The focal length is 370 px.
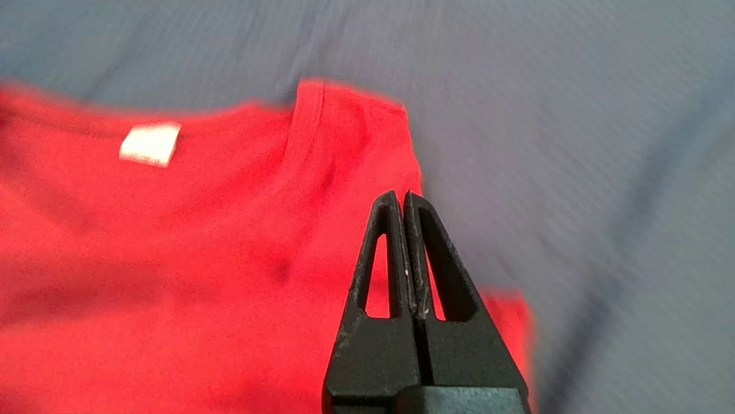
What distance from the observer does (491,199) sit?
0.756ft

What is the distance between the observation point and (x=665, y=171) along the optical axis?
23.6cm

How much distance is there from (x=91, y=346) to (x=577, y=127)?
31.8cm

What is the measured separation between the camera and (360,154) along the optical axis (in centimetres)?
22.8

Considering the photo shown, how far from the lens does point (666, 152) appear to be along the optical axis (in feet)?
0.787

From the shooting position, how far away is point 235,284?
202 millimetres

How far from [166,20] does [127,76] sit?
5.6 centimetres

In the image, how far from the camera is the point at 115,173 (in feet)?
0.798

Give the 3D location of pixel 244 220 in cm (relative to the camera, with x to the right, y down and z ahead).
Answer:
(-7.2, 0.7, 21.2)

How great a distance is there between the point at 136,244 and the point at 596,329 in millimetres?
270

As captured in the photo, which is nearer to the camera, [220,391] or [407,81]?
[220,391]

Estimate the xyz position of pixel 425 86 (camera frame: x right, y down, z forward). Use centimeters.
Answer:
(4.0, -8.5, 25.8)

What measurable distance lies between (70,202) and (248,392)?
0.565 feet

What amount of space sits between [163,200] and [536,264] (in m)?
0.234

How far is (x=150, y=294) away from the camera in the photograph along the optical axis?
0.201 meters

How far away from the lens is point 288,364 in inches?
7.33

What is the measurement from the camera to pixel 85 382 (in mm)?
188

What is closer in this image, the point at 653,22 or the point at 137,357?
the point at 137,357

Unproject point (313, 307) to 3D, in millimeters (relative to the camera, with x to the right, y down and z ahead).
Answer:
(-29, 53, 196)

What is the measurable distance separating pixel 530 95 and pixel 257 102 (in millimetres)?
191
